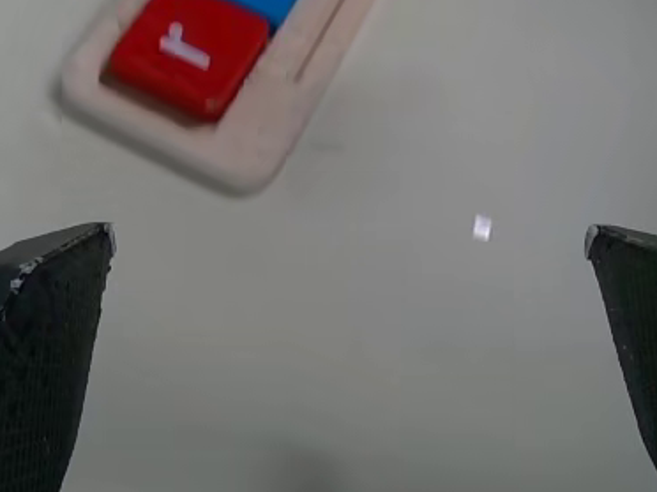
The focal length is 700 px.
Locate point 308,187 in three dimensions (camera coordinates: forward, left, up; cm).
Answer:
(17.1, 0.5, 1.4)

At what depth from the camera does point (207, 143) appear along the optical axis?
0.168m

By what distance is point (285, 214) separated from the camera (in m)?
0.167

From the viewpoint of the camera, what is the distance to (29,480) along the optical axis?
7.2 cm

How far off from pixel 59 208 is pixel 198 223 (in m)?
0.032

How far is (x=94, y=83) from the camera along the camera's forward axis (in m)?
0.166

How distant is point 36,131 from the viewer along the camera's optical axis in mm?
161

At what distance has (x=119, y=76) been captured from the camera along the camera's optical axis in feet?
0.547

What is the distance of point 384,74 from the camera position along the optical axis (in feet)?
0.617

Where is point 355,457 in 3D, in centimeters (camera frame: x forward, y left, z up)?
(14.7, -0.5, -4.3)

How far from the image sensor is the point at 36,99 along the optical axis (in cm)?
16.4

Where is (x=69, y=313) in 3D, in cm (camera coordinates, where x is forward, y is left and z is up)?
(8.5, 3.2, -0.8)

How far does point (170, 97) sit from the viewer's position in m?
0.166
